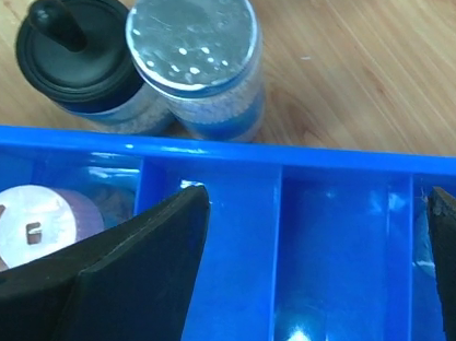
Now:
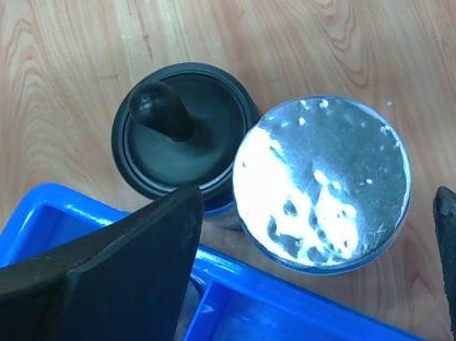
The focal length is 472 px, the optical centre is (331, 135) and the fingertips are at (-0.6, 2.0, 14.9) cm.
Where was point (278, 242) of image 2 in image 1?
[174, 79]
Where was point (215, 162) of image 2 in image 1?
[112, 59]
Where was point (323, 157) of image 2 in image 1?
[189, 14]
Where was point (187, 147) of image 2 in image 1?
[84, 54]
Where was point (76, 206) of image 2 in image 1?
[4, 137]
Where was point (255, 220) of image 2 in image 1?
[153, 68]
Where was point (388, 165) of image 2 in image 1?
[236, 8]
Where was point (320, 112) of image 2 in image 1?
out of view
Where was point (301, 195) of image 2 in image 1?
[182, 44]
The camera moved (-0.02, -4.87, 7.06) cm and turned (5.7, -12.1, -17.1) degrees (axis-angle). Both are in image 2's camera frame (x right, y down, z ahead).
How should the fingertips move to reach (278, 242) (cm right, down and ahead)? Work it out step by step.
In image 1: (174, 79)
Lens distortion: small
With the camera's turn undone = (174, 79) rotated by (-5.7, 12.1, 17.1) degrees = (294, 100)
Parallax in y = 100 − 242 = -142 px
Pixels from centre = 100 − 135 = -35 px
Depth = (focal length × move down − pixels from centre × move ahead) ÷ parallax = (472 × (-4.87) − (-35) × 7.06) ÷ (-142) = (-2298.64 − (-247.1)) ÷ (-142) = -2051.54 ÷ (-142) = 14.4 cm
Right of the camera = (x − centre x) × depth ÷ focal length = (278 − 331) × 14.4 ÷ 472 = -1.6 cm
Down from the camera = (y − centre y) × depth ÷ focal length = (242 − 135) × 14.4 ÷ 472 = 3.3 cm
Offset = (right, down, depth) − fingertips = (-1.6, 3.3, 14.4) − (-0.6, 2.0, 14.9) = (-1.0, 1.3, -0.5) cm
Would the fingertips close on that exact spot? yes
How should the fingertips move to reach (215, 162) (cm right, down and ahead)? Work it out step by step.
In image 1: (112, 59)
Lens distortion: small
With the camera's turn undone = (112, 59) rotated by (-5.7, 12.1, 17.1) degrees = (247, 68)
Parallax in y = 68 − 162 = -94 px
Pixels from centre = 68 − 135 = -67 px
Depth = (focal length × move down − pixels from centre × move ahead) ÷ parallax = (472 × (-4.87) − (-67) × 7.06) ÷ (-94) = (-2298.64 − (-473.02)) ÷ (-94) = -1825.62 ÷ (-94) = 19.4 cm
Right of the camera = (x − centre x) × depth ÷ focal length = (215 − 331) × 19.4 ÷ 472 = -4.8 cm
Down from the camera = (y − centre y) × depth ÷ focal length = (162 − 135) × 19.4 ÷ 472 = 1.1 cm
Offset = (right, down, depth) − fingertips = (-4.8, 1.1, 19.4) − (-0.6, 2.0, 14.9) = (-4.2, -0.9, 4.5) cm
Would the fingertips close on that exact spot? no
